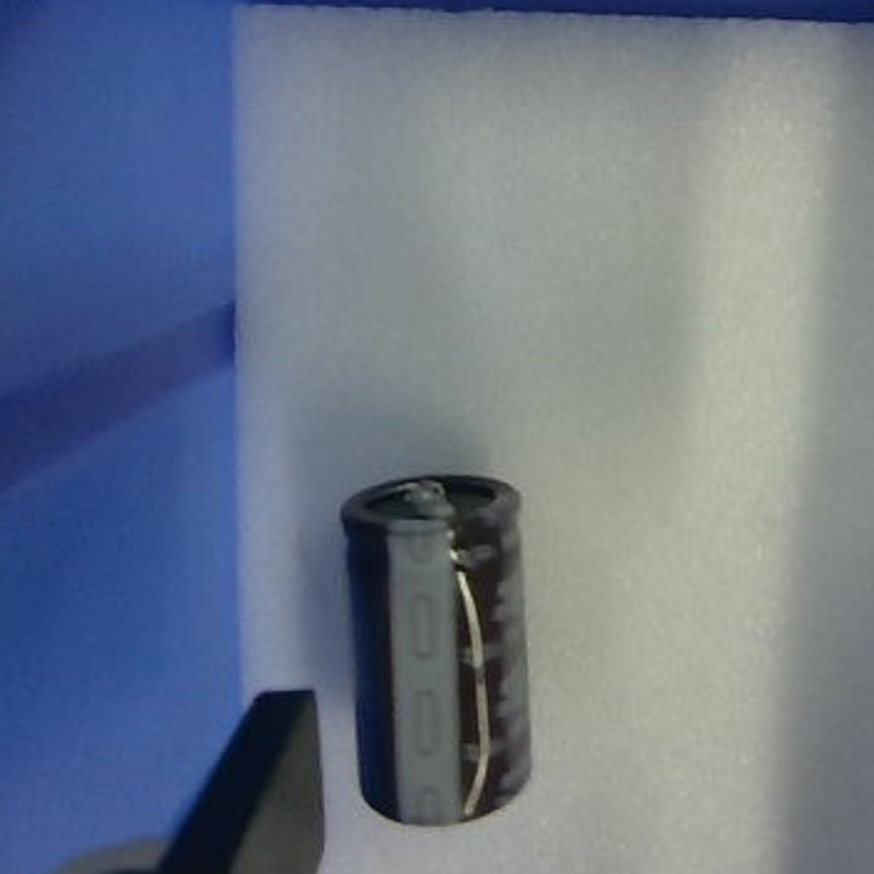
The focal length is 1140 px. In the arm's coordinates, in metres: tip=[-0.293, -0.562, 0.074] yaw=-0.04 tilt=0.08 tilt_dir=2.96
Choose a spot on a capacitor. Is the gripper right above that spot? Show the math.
Capacitor: at (434, 538)
Spot straight below the gripper: (663, 563)
Error right in the picture ≈ -0.040 m
Error up in the picture ≈ 0.012 m
Picture right, in the arm's axes = (cos(yaw), sin(yaw)) = (cos(-0.04), sin(-0.04)) = (0.999, -0.040)
Picture up, in the arm's axes = (-sin(yaw), cos(yaw)) = (0.040, 0.999)
Move = error right · picture right + error up · picture up = -0.040 · (0.999, -0.040) + 0.012 · (0.040, 0.999) = (-0.039, 0.014) m
Target = tip + move = (-0.293, -0.562) + (-0.039, 0.014) = (-0.332, -0.548) m
Length of the move = √((-0.039)² + 0.014²) = 0.041 m
Lined up (within 0.02 m)? 0.041 ≥ 0.02, so no
